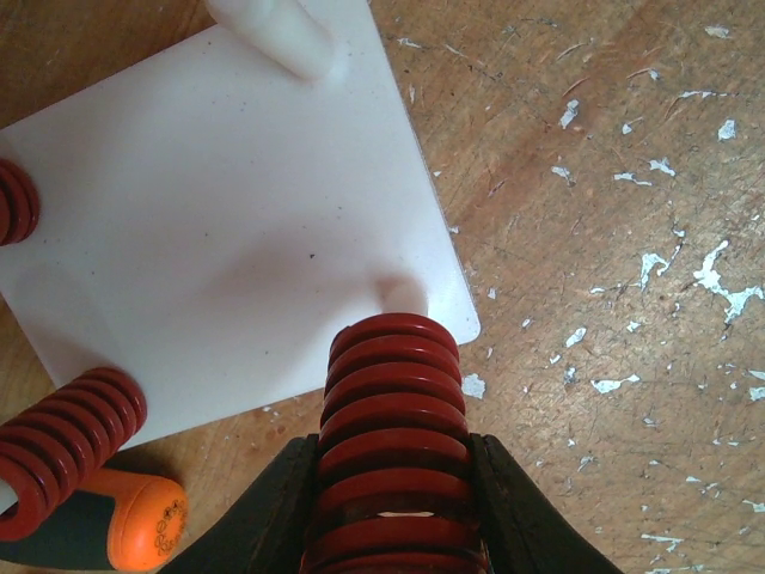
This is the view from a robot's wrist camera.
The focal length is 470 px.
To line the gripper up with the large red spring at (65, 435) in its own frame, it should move 10.0 cm left and 2.8 cm down.
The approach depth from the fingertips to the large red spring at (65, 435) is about 3.5 cm.
